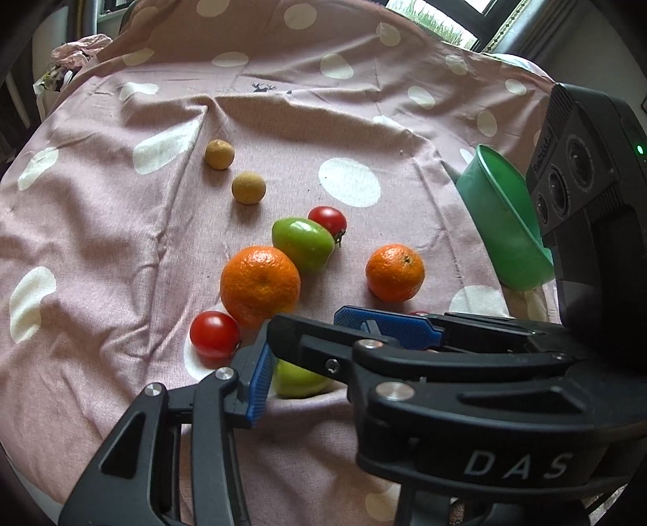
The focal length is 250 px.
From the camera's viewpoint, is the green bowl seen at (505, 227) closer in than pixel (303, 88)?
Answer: yes
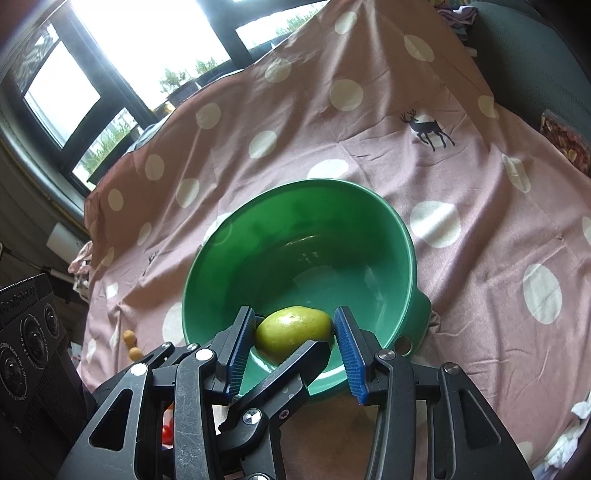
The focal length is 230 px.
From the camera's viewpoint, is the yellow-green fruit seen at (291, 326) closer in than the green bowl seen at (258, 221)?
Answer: yes
